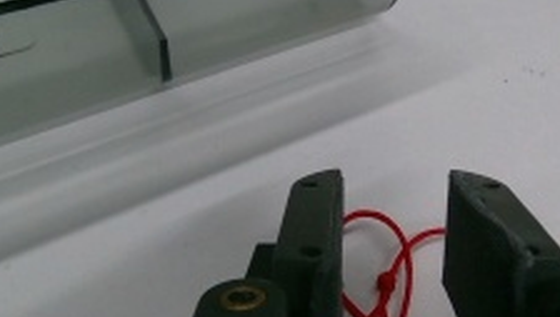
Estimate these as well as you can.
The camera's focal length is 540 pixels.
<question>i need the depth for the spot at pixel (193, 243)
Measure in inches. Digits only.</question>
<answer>4.8</answer>
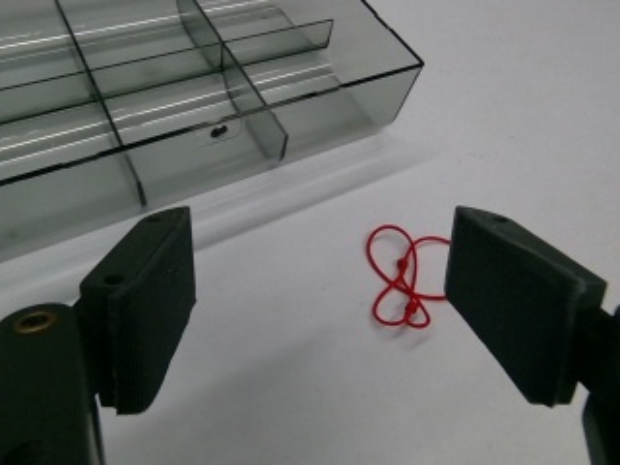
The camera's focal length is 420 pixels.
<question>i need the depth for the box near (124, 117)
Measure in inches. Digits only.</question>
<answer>7.2</answer>
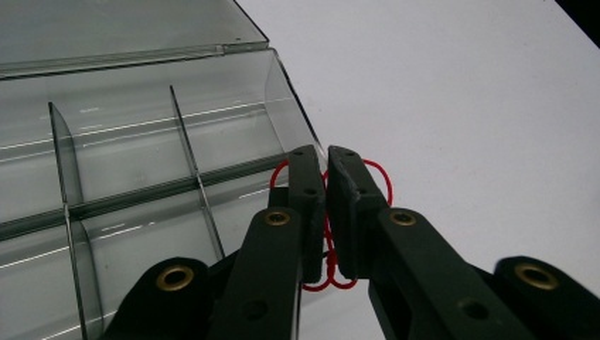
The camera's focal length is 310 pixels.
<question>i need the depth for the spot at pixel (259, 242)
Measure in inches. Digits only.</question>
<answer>2.6</answer>
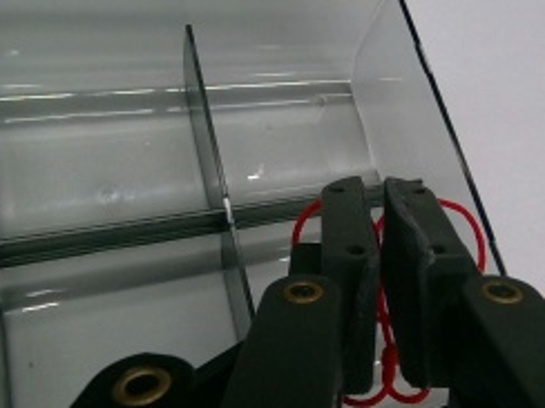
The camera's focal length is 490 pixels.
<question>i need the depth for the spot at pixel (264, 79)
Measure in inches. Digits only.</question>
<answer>6.9</answer>
